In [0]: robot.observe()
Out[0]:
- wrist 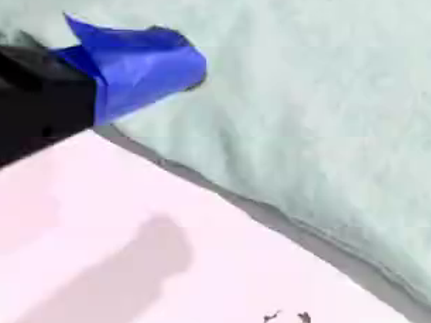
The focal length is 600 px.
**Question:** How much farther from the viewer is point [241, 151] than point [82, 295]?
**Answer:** About 2.2 cm

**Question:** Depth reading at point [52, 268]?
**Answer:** About 14.7 cm

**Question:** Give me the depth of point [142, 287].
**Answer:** About 14.3 cm

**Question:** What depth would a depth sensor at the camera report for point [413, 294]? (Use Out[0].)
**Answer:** About 14.2 cm

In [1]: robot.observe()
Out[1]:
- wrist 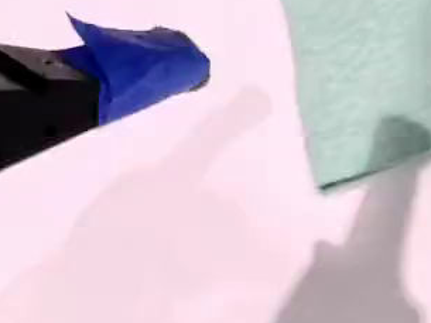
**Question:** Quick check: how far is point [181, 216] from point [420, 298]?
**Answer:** About 8.2 cm

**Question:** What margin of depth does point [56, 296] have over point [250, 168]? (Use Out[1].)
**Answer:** About 4.9 cm

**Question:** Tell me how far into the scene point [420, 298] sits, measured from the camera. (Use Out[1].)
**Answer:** About 14.6 cm

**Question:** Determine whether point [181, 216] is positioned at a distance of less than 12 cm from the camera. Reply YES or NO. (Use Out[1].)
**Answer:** NO

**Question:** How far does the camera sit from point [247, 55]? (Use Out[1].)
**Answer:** About 19.5 cm

